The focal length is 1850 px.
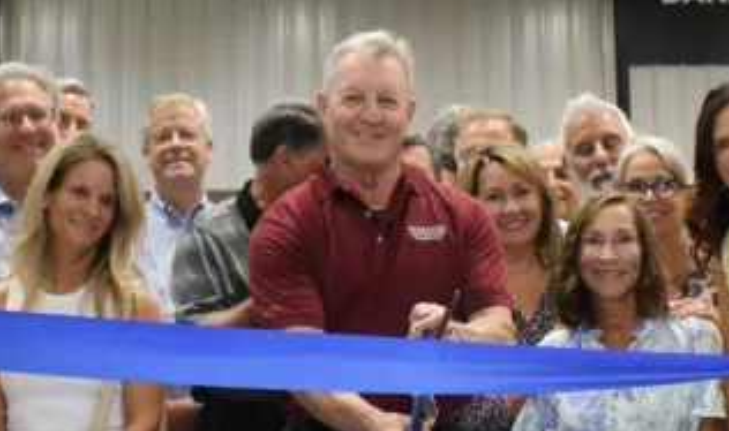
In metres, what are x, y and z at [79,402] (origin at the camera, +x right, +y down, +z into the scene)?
(-0.64, 0.42, 4.12)

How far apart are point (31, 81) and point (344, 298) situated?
1.56 meters

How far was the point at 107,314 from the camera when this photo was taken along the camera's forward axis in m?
4.15

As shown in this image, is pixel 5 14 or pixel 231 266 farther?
pixel 5 14

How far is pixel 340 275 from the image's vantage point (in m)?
3.97

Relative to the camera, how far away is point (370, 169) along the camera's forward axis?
13.0 feet

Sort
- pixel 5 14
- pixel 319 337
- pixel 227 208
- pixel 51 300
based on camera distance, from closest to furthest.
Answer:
pixel 319 337 → pixel 51 300 → pixel 227 208 → pixel 5 14

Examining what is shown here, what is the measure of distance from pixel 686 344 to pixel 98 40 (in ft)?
36.2

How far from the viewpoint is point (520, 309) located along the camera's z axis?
4.58m

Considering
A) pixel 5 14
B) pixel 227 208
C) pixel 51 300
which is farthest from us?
pixel 5 14

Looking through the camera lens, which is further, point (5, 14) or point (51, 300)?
point (5, 14)

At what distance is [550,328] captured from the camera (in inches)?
177

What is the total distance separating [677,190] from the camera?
4.71 m

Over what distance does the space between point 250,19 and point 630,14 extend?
3.06 m

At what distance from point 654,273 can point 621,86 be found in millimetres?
10716

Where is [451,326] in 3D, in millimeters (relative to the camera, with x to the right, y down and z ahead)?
(181, 231, 3882)

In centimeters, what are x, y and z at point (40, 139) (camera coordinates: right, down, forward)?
(-89, -21, 505)

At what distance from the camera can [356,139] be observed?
3980 millimetres

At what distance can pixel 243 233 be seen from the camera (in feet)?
16.1

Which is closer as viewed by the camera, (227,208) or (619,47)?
(227,208)

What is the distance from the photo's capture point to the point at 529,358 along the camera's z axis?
11.7 ft

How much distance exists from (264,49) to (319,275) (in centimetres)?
1111

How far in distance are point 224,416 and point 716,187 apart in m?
1.33
